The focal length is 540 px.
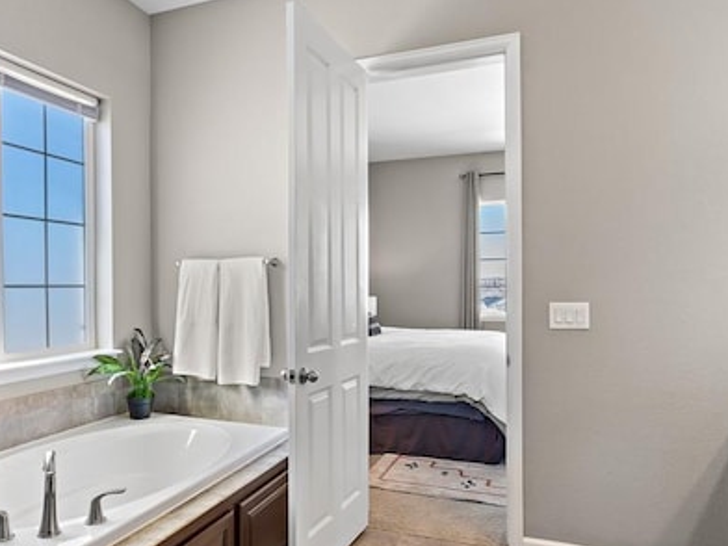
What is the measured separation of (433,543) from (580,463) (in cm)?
78

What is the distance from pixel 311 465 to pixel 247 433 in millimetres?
580

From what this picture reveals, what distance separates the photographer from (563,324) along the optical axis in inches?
94.4

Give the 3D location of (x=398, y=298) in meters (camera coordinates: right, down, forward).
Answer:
(0.42, 0.34, 6.88)

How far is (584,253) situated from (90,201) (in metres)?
2.46

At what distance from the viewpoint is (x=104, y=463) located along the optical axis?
2419 mm

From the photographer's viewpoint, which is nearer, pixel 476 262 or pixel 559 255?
pixel 559 255

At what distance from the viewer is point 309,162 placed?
2.13 metres

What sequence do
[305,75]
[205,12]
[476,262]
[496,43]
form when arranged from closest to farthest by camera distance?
[305,75], [496,43], [205,12], [476,262]

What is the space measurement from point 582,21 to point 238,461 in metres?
2.36

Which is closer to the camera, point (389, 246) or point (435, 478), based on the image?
point (435, 478)

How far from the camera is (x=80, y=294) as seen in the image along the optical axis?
2.75 meters

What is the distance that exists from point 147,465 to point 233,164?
64.3 inches

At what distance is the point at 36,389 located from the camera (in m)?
2.36

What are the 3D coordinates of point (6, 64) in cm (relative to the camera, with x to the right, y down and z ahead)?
(-155, -90, 230)

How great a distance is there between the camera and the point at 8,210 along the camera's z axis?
2387mm

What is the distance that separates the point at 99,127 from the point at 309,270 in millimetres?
1594

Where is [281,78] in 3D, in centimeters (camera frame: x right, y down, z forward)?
(-44, -101, 286)

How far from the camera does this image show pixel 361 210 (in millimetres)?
2683

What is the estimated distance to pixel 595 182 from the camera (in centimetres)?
238

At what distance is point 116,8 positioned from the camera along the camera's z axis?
9.46 feet

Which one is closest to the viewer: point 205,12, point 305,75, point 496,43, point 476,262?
point 305,75

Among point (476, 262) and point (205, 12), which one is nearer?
point (205, 12)
